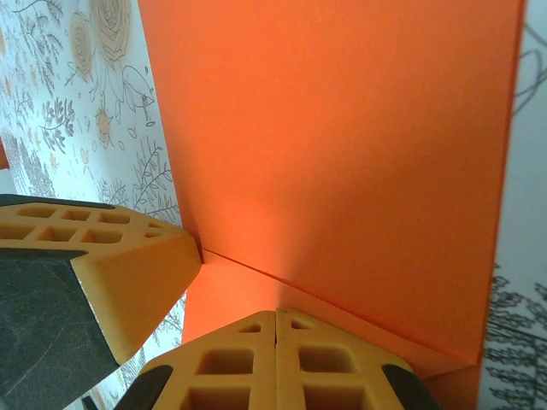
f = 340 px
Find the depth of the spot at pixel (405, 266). 6.2 centimeters
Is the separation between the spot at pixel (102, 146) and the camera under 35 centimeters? yes
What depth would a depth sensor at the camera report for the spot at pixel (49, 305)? 8.4 centimeters
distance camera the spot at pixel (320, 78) 6.6 centimeters
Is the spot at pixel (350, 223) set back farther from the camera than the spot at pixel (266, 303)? no
